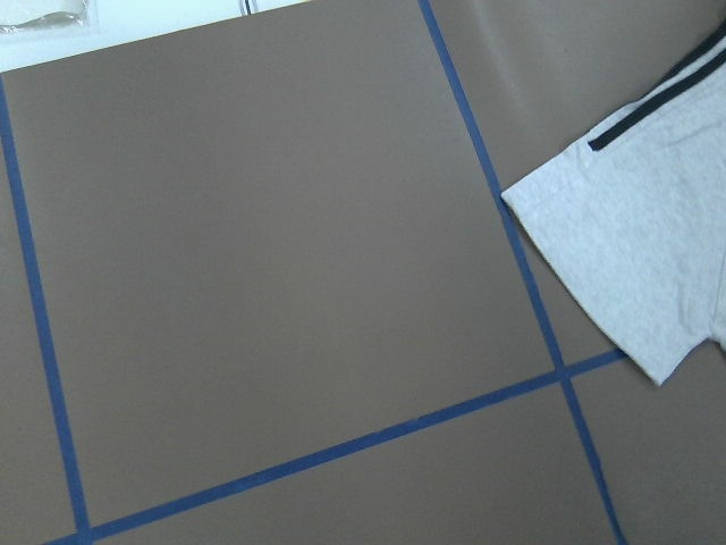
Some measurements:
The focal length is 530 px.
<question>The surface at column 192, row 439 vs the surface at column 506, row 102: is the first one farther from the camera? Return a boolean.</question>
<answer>False</answer>
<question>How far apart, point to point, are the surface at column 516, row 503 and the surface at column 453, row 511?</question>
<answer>5.3 centimetres</answer>
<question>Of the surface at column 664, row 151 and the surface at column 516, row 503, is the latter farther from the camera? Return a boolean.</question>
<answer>False</answer>
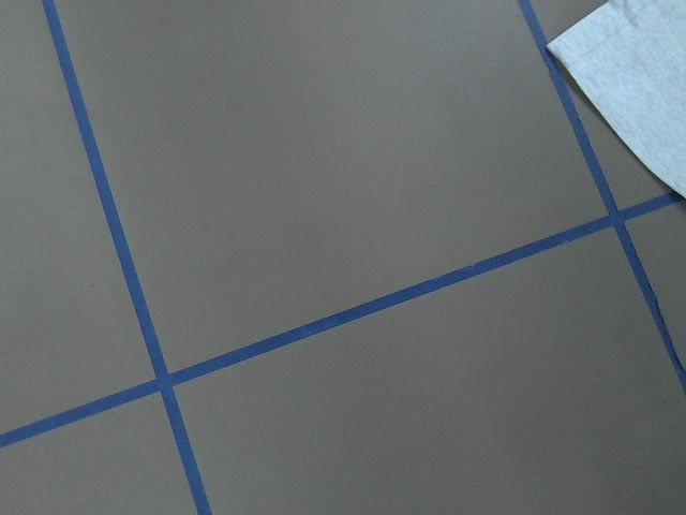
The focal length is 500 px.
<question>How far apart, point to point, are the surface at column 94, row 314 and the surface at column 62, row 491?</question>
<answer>13.9 centimetres</answer>
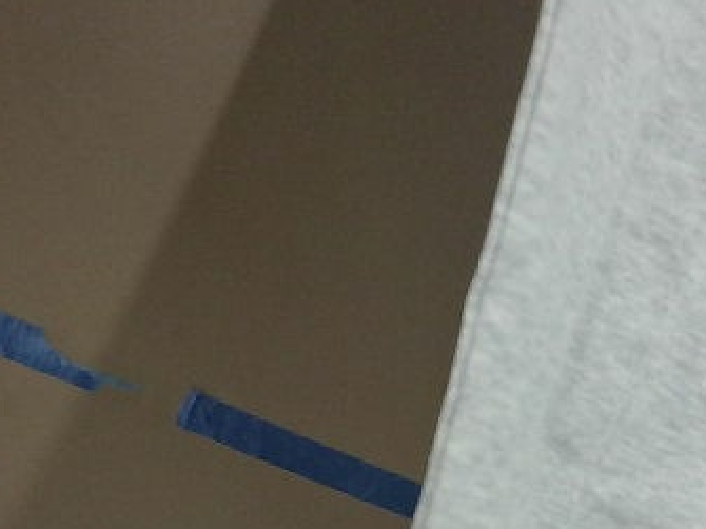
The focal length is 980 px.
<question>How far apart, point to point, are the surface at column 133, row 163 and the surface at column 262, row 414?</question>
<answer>6.9 centimetres</answer>
